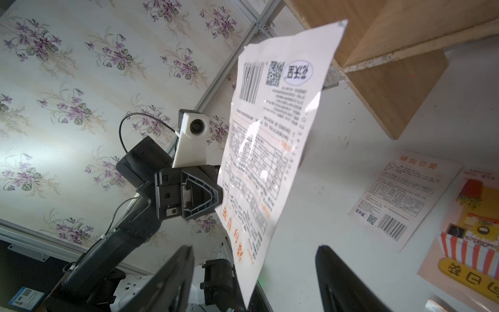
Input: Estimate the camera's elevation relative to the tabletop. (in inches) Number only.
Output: 14.5
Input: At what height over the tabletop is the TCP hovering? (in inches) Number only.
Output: 12.1
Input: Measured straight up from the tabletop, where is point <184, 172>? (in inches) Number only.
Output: 13.5
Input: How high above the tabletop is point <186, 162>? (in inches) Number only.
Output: 13.7
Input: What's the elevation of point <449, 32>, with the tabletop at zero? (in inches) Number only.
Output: 8.7
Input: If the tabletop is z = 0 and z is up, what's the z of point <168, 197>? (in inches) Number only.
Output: 13.5
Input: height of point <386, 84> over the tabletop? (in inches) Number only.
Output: 4.3
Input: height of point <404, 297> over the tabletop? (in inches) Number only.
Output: 0.0
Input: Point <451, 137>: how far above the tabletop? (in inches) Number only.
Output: 0.0
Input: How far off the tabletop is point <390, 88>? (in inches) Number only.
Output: 3.8
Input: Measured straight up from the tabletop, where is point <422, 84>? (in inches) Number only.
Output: 1.3
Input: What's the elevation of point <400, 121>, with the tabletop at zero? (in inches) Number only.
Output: 0.9
